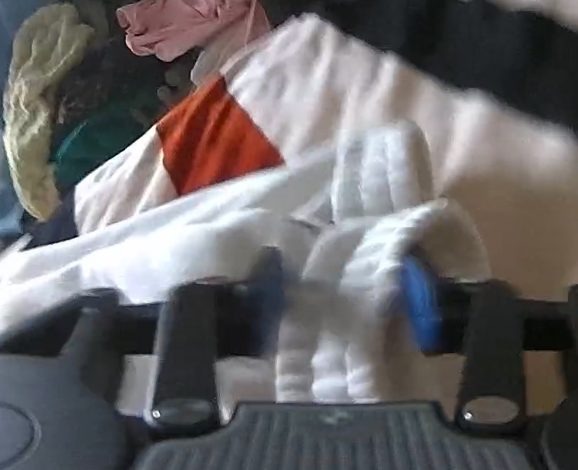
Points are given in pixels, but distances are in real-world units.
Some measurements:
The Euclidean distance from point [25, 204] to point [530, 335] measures 52.1 in.
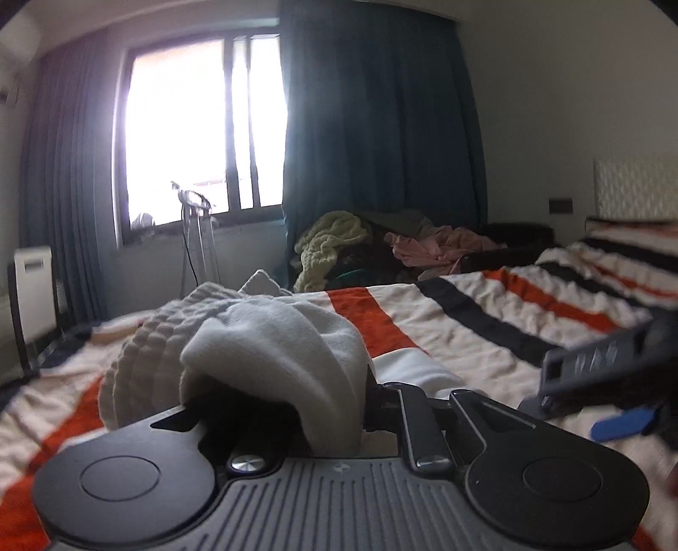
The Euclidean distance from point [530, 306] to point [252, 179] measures 67.6 in.
